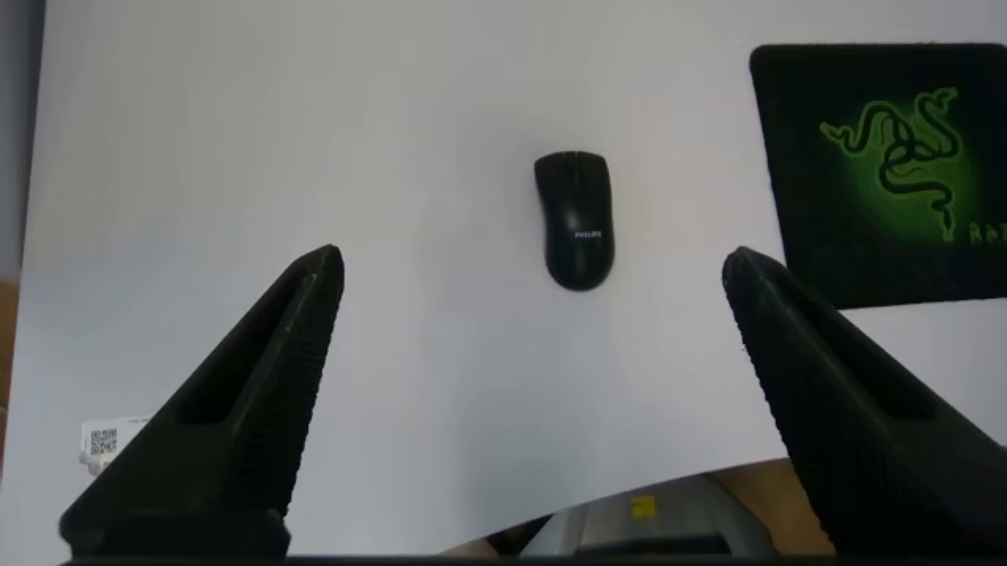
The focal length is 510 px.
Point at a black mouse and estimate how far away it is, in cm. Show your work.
Location: (571, 172)
Opposite edges: (569, 151), (586, 290)
Apparent size = sqrt((586 - 569)^2 + (290 - 151)^2) = 140 px
True size: about 10.9 cm
Depth = focal length * true size / apparent size = 510 * 10.9 / 140 = 39.7 cm
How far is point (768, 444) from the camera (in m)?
0.396
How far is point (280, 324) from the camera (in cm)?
9.2
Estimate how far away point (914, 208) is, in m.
0.451
